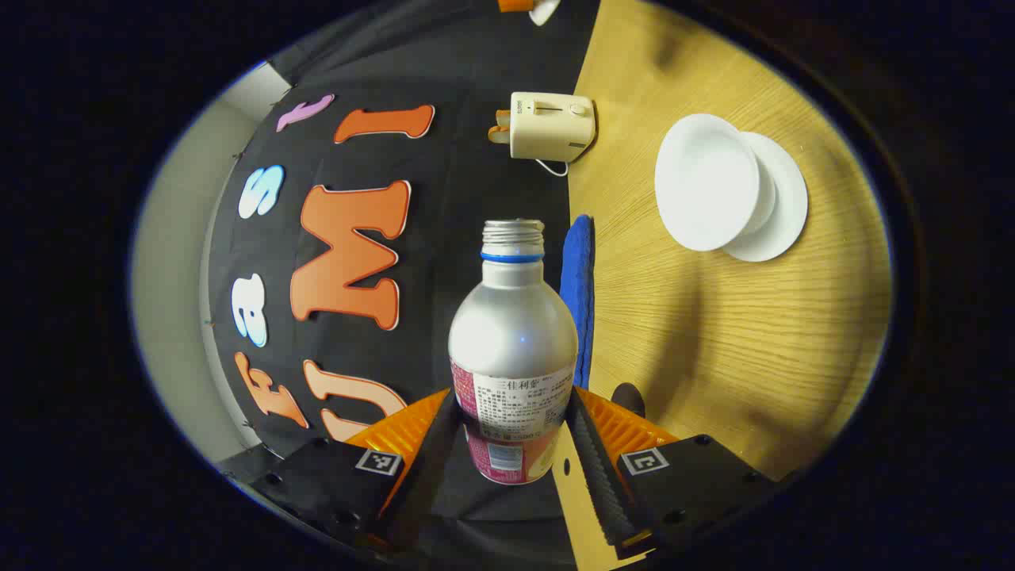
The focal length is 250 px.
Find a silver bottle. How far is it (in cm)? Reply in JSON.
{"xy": [514, 333], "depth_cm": 9.5}
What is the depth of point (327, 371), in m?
0.49
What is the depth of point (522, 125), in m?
0.36
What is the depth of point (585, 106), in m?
0.33
